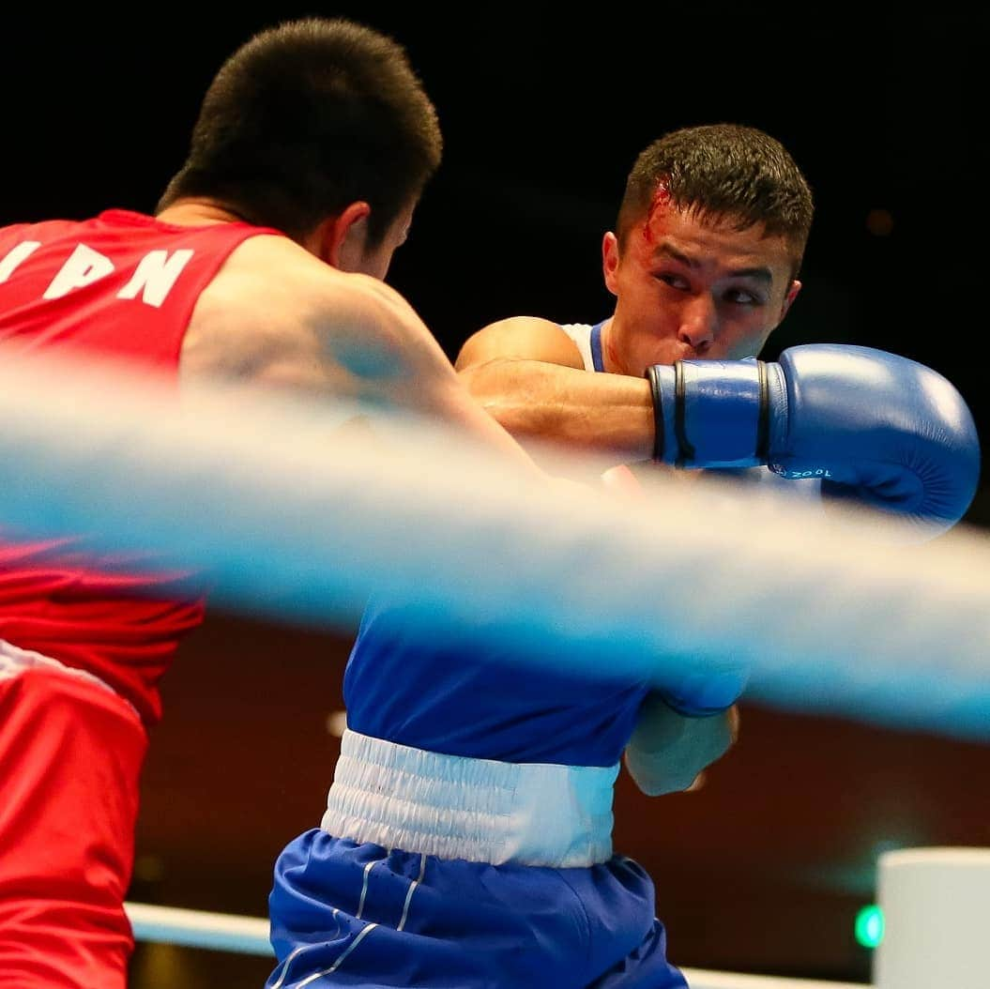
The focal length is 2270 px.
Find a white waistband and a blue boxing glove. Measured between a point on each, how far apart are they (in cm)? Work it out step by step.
White waistband: at (469, 806), depth ≈ 213.0 cm
Blue boxing glove: at (828, 427), depth ≈ 198.2 cm
Offset across the image ≈ 47.2 cm
Depth offset = 213.0 − 198.2 = 14.8 cm
Straight-line distance = √(offset across the image² + depth offset²) = √(47.2² + 14.8²) = 49.5 cm
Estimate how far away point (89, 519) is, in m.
1.435
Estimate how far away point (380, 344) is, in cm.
185.0
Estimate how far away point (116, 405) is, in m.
1.444
